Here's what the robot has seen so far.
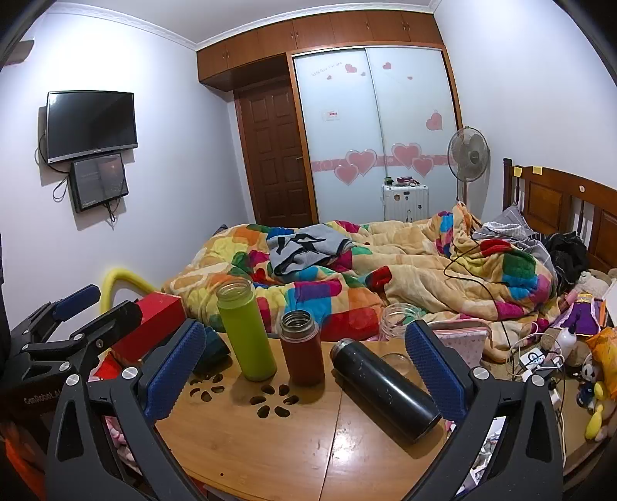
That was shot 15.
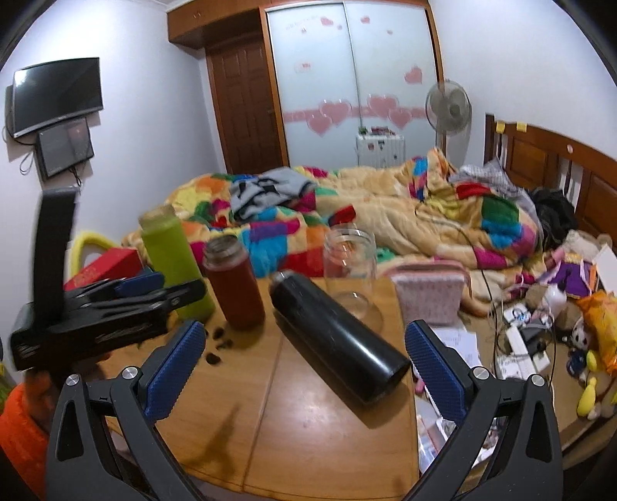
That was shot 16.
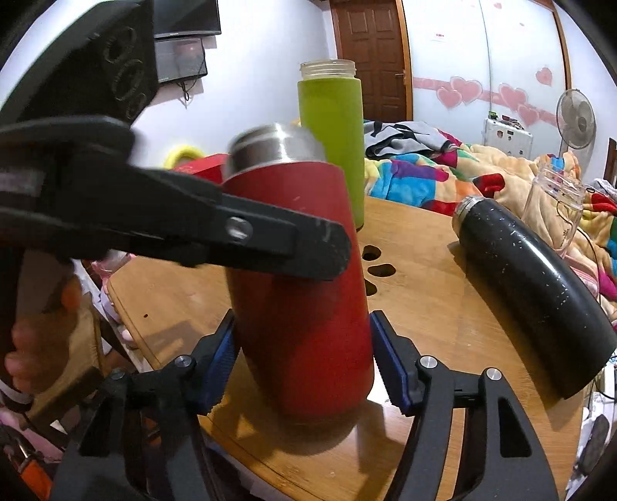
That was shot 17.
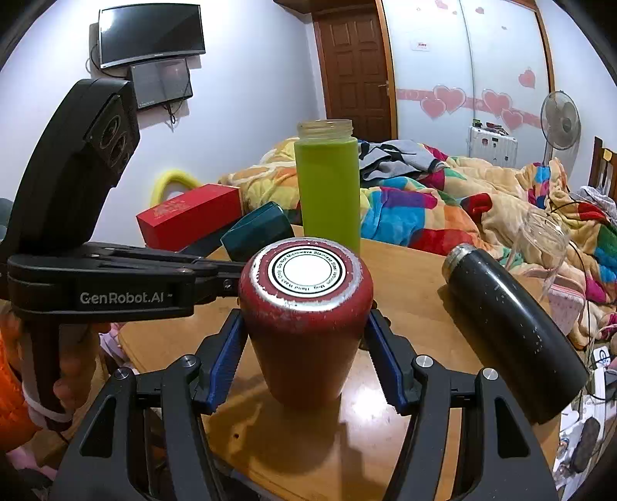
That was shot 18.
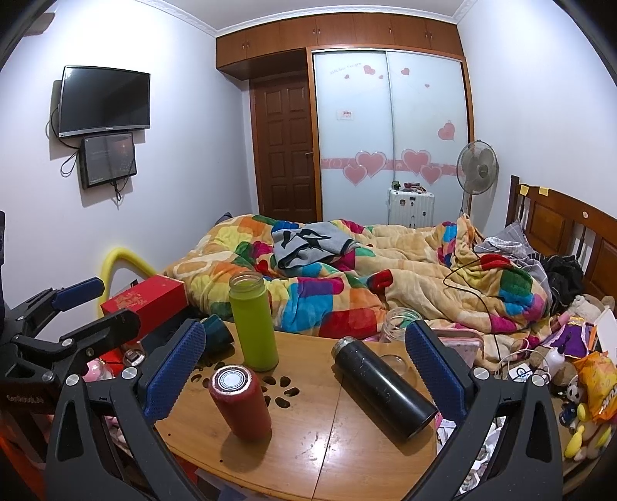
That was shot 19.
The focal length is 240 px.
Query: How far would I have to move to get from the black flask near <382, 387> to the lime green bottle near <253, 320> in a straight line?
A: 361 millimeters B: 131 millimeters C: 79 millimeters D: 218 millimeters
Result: D: 218 millimeters
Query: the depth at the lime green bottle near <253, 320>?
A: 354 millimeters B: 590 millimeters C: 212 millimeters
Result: A: 354 millimeters
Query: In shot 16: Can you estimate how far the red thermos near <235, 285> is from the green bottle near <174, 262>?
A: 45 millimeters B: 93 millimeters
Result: B: 93 millimeters
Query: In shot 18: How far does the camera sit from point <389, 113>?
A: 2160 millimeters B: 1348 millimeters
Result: A: 2160 millimeters
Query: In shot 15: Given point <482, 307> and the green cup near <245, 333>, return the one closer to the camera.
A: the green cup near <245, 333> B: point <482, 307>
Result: A: the green cup near <245, 333>
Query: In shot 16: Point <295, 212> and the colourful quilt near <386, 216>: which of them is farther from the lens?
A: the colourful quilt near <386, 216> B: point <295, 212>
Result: B: point <295, 212>
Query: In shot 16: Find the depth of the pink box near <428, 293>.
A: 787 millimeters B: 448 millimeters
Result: B: 448 millimeters
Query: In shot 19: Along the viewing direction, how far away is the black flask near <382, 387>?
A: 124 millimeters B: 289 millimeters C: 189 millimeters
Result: B: 289 millimeters
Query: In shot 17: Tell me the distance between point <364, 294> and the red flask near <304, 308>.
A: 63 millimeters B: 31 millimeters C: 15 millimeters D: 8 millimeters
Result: B: 31 millimeters
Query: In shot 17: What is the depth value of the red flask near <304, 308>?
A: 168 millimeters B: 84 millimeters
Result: B: 84 millimeters
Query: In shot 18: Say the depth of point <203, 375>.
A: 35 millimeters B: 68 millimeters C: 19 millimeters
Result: B: 68 millimeters
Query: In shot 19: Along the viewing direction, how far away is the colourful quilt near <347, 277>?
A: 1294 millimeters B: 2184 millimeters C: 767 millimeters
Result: C: 767 millimeters
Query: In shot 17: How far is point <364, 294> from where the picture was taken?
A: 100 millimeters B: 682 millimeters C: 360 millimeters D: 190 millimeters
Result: A: 100 millimeters
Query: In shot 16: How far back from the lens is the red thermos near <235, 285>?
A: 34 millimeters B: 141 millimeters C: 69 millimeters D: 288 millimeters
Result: D: 288 millimeters
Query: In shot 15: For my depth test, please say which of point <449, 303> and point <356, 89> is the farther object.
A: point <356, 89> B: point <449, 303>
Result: A: point <356, 89>
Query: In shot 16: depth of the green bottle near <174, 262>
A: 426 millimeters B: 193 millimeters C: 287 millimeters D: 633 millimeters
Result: C: 287 millimeters
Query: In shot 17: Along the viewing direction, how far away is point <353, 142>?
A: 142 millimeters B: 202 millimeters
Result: B: 202 millimeters
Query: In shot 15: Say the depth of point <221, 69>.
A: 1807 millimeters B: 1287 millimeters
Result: A: 1807 millimeters
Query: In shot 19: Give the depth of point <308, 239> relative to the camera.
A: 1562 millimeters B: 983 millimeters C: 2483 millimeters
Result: B: 983 millimeters
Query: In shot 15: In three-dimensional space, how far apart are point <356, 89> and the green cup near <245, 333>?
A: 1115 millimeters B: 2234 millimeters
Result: B: 2234 millimeters
